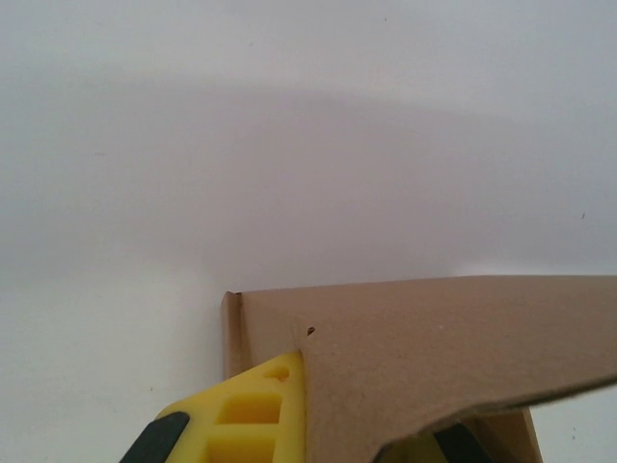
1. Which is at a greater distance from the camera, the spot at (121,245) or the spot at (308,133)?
spot at (308,133)
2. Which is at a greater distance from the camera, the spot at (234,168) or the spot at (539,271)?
spot at (539,271)
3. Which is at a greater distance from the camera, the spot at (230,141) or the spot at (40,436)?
spot at (230,141)
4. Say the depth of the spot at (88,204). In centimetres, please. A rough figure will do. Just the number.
20
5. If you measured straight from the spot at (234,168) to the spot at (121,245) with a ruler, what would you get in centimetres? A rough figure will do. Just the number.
8
